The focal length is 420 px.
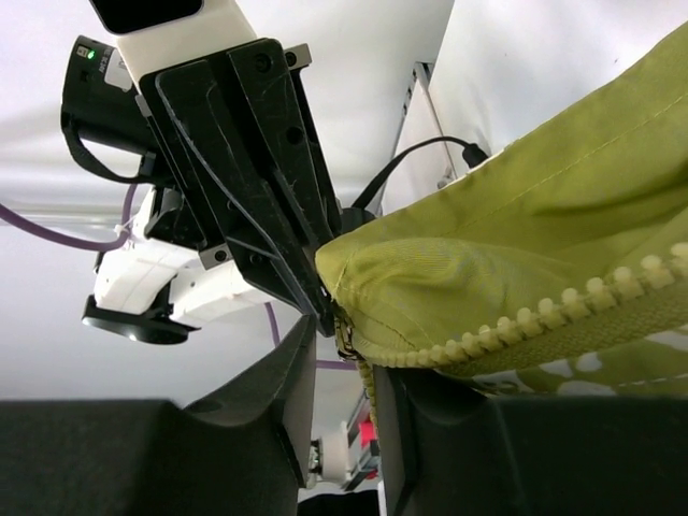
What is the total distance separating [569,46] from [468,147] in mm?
126

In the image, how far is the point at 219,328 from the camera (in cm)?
135.3

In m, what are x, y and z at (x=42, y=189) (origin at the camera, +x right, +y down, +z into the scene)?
(-0.595, -0.142, 0.804)

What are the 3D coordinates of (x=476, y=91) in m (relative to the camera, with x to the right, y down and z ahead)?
(0.133, -0.182, 0.446)

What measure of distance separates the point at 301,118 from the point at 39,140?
760 millimetres

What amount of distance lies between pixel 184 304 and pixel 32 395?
1566 mm

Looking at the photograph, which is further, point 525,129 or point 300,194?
point 525,129

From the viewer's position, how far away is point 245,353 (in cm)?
150.7

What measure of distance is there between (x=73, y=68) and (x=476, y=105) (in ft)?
1.19

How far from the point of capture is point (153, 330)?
0.49 meters

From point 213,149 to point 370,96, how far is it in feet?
1.92

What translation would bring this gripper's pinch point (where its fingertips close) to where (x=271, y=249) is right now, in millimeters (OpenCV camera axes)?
(-31, -27, 28)

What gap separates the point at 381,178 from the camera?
43.6 cm

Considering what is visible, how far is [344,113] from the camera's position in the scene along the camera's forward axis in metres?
0.72

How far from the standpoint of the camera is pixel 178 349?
4.682 feet

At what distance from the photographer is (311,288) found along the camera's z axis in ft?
0.51

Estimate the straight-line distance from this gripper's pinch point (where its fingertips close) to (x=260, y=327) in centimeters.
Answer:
127.8

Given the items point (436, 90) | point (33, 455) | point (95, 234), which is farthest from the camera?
point (95, 234)

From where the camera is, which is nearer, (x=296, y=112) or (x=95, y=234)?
(x=296, y=112)

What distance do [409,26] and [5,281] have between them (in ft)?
3.65

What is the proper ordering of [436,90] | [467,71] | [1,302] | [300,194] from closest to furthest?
[300,194] < [467,71] < [436,90] < [1,302]

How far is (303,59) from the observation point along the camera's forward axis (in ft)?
0.65

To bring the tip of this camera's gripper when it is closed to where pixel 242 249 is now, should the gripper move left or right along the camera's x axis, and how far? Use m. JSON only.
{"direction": "left", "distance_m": 0.050}

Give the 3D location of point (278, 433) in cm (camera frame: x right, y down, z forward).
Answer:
(-1.1, 2.7, 6.6)

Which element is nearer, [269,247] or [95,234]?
[269,247]

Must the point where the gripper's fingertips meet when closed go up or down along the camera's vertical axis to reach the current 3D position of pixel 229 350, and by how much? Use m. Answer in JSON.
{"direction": "down", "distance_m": 0.287}

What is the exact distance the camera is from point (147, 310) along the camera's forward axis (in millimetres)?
475
